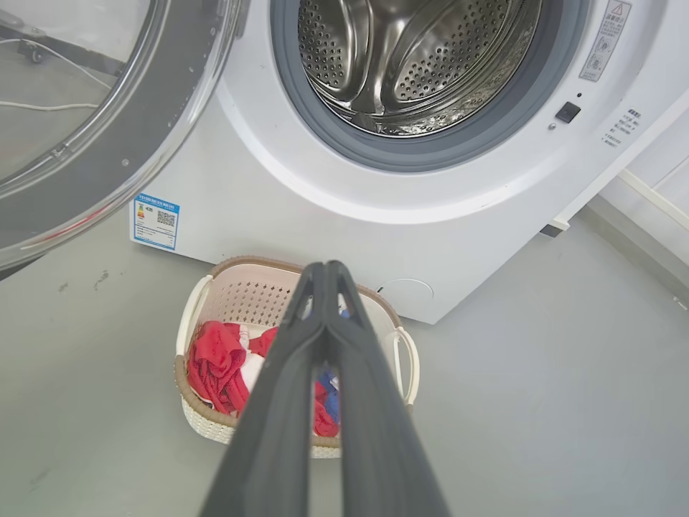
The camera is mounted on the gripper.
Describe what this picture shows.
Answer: A gripper reaches over a basket of clothes on the floor in front of a white front-loading washing machine with its door open.
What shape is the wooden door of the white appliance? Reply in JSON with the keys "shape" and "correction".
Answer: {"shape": "round", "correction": "The door is not wooden; it is clear and see-through."}
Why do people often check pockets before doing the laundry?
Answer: Things left inside, such as tissues or coins, can make a mess or cause damage.
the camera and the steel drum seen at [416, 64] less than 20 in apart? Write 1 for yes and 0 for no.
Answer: 0
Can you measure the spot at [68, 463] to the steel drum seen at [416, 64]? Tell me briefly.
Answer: Approximately 35.0 in.
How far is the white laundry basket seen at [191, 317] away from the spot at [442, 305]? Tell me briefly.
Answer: approx 18.3 in
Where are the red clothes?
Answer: In the basket
